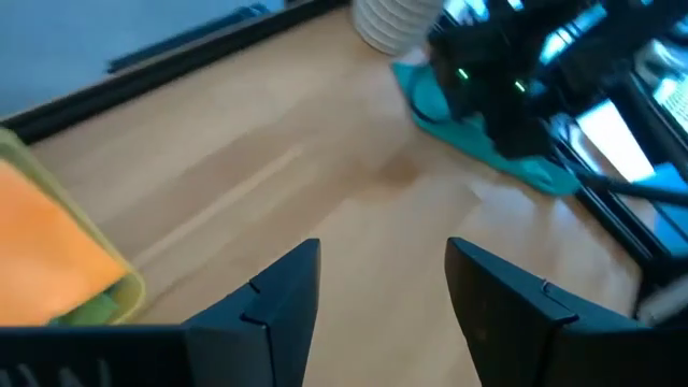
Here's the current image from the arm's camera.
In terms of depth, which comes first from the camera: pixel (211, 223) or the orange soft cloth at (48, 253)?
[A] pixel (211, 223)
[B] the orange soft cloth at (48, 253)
B
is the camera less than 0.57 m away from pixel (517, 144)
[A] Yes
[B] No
A
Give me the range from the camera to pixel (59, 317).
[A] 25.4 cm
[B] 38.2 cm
A
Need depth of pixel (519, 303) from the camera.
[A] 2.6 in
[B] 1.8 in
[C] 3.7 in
A
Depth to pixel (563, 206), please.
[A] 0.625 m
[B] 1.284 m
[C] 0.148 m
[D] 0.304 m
A
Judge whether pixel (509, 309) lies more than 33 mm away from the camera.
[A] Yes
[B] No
A
